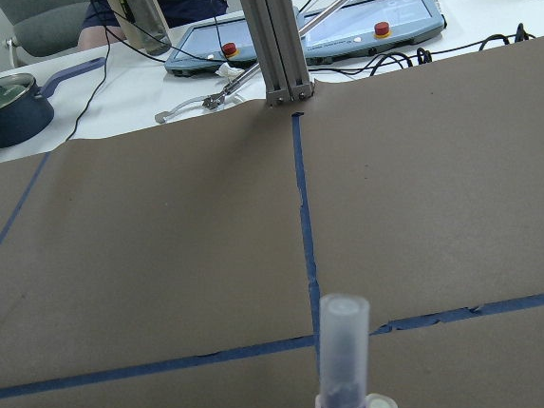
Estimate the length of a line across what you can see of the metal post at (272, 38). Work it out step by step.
True size ≈ 5.9 cm
Opposite edges: (253, 44), (298, 32)
Apparent size = √((298 - 253)² + (44 - 32)²) = 47 px
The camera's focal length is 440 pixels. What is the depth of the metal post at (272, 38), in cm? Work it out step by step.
Distance from the camera = focal length × true size / apparent size = 440 × 5.9 / 47 = 55.2 cm
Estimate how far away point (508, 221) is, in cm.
41.5
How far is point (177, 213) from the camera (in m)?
0.53
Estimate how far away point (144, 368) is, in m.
0.39
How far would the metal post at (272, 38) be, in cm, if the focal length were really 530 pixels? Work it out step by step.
Distance from the camera = focal length × true size / apparent size = 530 × 5.9 / 47 = 66.5 cm
